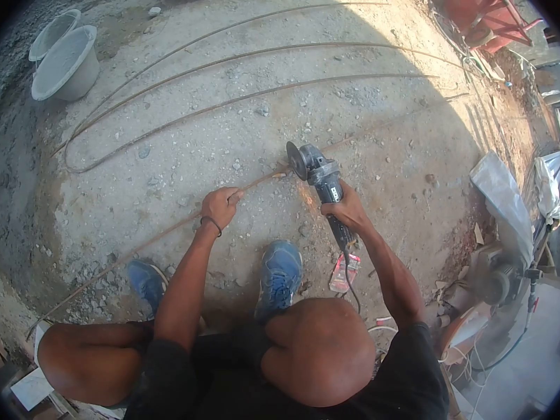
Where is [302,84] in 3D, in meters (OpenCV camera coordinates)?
(0.066, -0.371, 0.553)

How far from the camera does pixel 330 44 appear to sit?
0.56 meters

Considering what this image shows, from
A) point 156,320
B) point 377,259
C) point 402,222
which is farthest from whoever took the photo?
point 402,222

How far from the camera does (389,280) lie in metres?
0.38

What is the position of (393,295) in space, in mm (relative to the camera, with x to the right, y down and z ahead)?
(225, 168, 360)

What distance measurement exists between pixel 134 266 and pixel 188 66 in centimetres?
57.5

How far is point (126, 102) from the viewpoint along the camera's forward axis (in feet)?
1.42

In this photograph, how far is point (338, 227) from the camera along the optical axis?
487 mm

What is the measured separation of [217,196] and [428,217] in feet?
2.36

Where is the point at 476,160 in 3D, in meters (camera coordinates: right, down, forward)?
(0.992, -0.259, 0.722)

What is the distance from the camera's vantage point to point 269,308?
0.48m

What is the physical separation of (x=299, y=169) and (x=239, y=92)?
290 mm

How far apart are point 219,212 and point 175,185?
0.531 ft

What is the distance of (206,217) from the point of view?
45.5cm

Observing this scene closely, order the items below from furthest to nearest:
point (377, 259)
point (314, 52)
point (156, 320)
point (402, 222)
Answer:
point (402, 222), point (314, 52), point (377, 259), point (156, 320)

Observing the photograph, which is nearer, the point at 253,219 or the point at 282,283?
the point at 282,283

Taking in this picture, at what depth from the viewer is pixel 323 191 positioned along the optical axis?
0.47 metres

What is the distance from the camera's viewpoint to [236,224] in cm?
54.3

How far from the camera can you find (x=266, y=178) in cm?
55.1

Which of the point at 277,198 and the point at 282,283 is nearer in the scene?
the point at 282,283

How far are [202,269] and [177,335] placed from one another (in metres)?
0.15

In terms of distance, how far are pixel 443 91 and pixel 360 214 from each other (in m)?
0.85

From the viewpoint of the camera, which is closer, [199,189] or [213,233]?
[213,233]
